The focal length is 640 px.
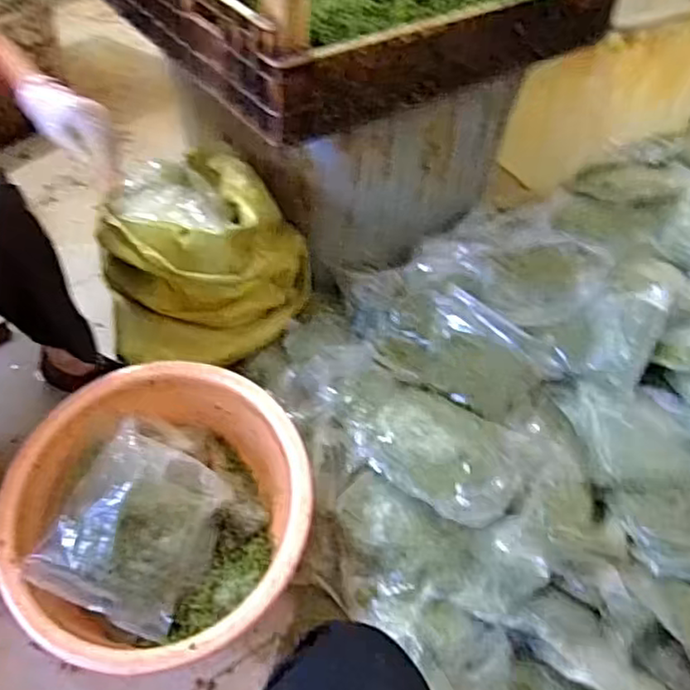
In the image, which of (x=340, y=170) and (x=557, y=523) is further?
(x=340, y=170)

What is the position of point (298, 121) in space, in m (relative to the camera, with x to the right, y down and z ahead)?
(-0.061, -0.293, 0.821)

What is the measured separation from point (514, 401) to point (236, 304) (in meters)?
0.462

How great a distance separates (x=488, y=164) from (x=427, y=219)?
17.0cm

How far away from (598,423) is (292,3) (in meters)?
0.693

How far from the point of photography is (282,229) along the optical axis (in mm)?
1034

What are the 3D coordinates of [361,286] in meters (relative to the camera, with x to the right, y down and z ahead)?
(0.028, -0.108, 1.163)

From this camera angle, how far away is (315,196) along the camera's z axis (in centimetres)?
108.9

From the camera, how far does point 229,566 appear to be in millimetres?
845

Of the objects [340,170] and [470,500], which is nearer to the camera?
[470,500]

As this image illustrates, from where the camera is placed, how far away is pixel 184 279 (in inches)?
38.75

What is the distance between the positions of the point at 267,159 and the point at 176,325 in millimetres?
336

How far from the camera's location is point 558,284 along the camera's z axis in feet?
3.503

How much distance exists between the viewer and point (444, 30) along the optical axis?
2.827ft

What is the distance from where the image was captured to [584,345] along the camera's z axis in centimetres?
99.7

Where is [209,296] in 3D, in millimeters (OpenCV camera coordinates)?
(-216, -79, 1012)

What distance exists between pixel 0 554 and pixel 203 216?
62.4 cm

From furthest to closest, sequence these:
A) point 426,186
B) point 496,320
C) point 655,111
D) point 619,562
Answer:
point 655,111, point 426,186, point 496,320, point 619,562

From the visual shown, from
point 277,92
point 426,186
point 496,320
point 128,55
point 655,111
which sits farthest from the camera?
point 128,55

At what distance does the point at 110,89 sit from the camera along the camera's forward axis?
2088 millimetres

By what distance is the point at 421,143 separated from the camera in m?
1.105

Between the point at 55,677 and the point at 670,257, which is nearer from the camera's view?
the point at 55,677

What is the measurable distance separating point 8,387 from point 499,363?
900 millimetres
